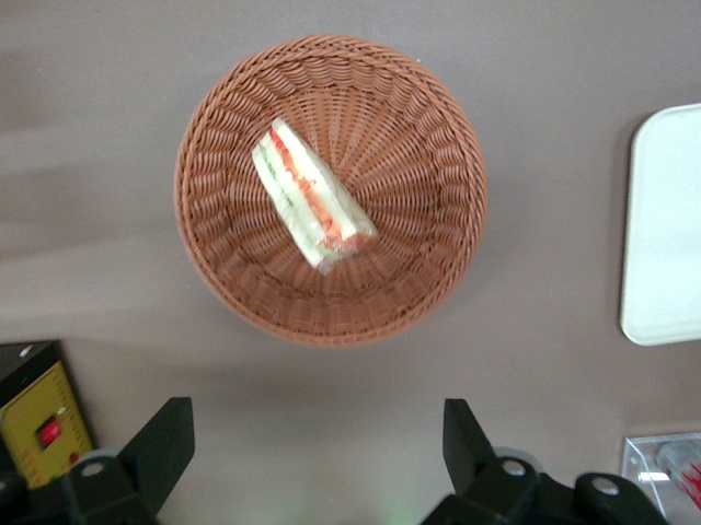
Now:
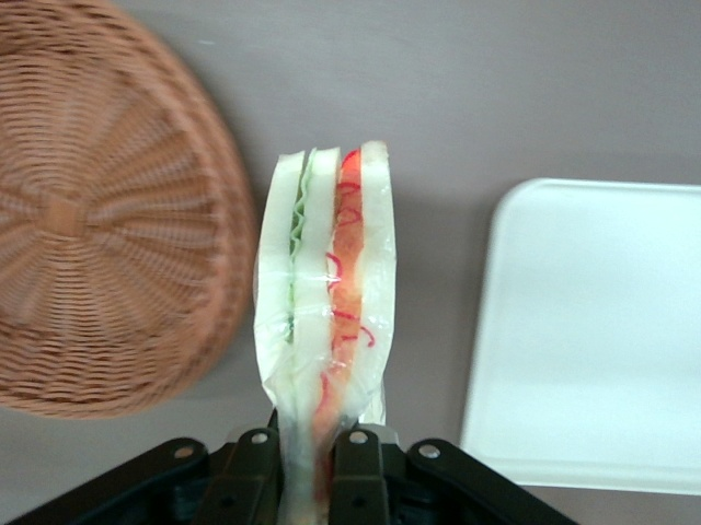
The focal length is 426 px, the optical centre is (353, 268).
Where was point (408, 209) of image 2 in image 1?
[569, 149]
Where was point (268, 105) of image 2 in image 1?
[466, 94]
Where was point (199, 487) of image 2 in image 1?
on the gripper
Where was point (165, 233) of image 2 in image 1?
[403, 199]
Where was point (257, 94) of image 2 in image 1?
[458, 88]
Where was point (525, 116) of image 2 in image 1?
[650, 65]
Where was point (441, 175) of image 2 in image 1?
[592, 120]
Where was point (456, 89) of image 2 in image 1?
[598, 56]
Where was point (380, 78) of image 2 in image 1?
[544, 59]
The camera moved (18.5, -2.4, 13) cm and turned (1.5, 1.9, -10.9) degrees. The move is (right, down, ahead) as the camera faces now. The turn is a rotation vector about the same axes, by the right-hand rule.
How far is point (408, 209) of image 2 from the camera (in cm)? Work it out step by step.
Match in image 1: (569, 149)
Lens distortion: small
Without the rotation = (569, 149) rotated by (-1.5, -1.9, 10.9) degrees = (567, 203)
Disparity in x = 567 - 408 = 159 px
Pixels from centre = 567 - 353 = 214 px
Depth = (focal length * move right - pixels from centre * move ahead) / disparity = (426 * 18.5 - 214 * 13) / 159 = (7881 - 2782) / 159 = 5099 / 159 = 32.1 cm
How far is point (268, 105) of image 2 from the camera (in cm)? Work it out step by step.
Match in image 1: (466, 94)
Lens distortion: small
Without the rotation = (466, 94) rotated by (-1.5, -1.9, 10.9) degrees = (479, 131)
Disparity in x = 479 - 268 = 211 px
Pixels from centre = 479 - 353 = 126 px
Depth = (focal length * move right - pixels from centre * move ahead) / disparity = (426 * 18.5 - 126 * 13) / 211 = (7881 - 1638) / 211 = 6243 / 211 = 29.6 cm
